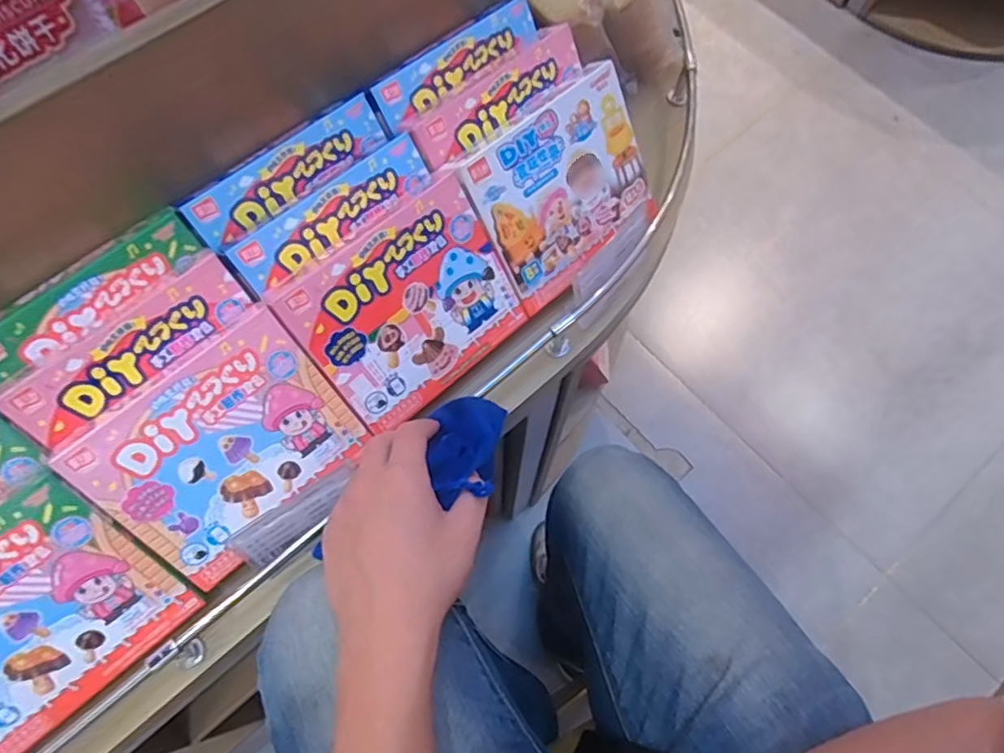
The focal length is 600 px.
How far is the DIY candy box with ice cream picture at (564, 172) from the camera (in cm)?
47.6
